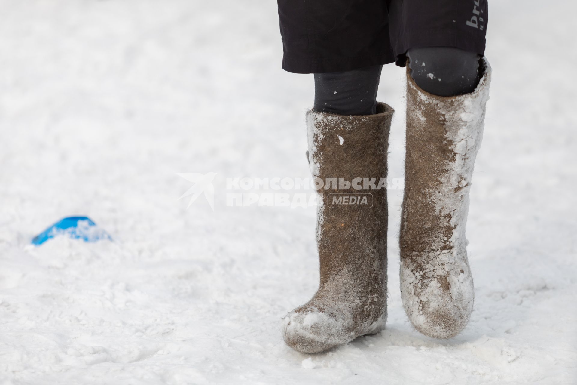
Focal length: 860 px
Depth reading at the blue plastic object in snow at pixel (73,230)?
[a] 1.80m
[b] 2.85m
a
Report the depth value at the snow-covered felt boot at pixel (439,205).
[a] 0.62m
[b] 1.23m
b
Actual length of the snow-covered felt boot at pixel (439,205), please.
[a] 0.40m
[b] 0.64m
a
